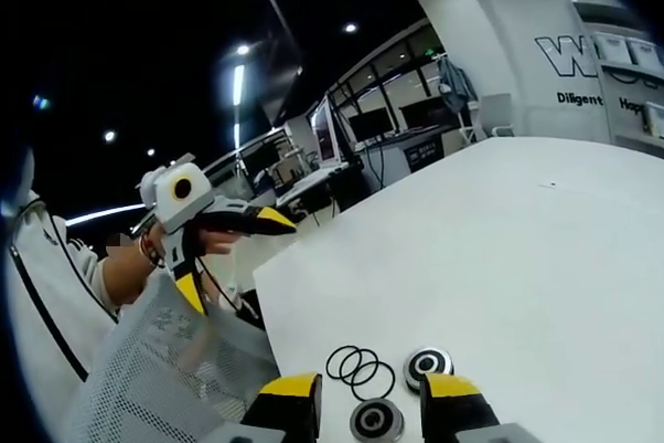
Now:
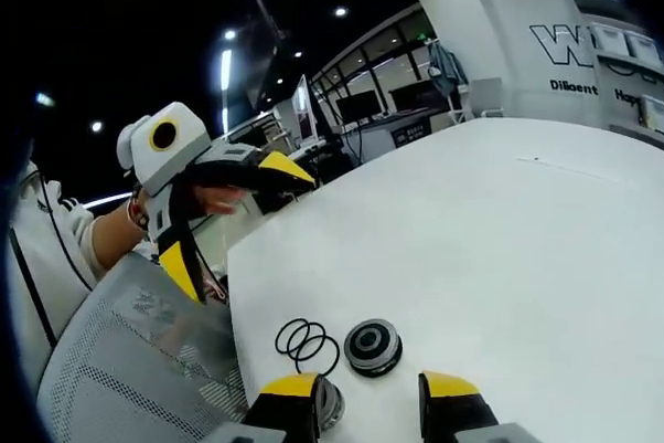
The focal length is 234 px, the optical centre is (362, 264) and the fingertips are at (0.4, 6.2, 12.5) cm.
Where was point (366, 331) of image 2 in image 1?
[424, 357]
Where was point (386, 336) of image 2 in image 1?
[442, 360]
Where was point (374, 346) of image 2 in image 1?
[433, 370]
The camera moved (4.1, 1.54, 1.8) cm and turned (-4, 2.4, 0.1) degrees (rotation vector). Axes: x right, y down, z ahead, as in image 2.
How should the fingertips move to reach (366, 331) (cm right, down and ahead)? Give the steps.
In image 1: (424, 357)
Lens distortion: too large to triangulate
Depth: about 17.0 cm
Right of the camera = (x - centre x) * depth / focal length = (366 - 362) * 17.0 / 234 = 0.3 cm
Down from the camera = (y - centre y) * depth / focal length = (331 - 264) * 17.0 / 234 = 4.9 cm
Offset = (right, down, depth) - fingertips = (0.3, 4.9, 17.0) - (0.4, 6.2, 12.5) = (-0.1, -1.3, 4.5) cm
Between the fingers? no
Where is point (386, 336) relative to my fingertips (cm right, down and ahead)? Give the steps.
In image 1: (442, 360)
Lens distortion: too large to triangulate
Depth: about 16.2 cm
Right of the camera = (x - centre x) * depth / focal length = (386 - 362) * 16.2 / 234 = 1.7 cm
Down from the camera = (y - centre y) * depth / focal length = (336 - 264) * 16.2 / 234 = 5.0 cm
Offset = (right, down, depth) - fingertips = (1.7, 5.0, 16.2) - (0.4, 6.2, 12.5) = (1.3, -1.2, 3.7) cm
Between the fingers? no
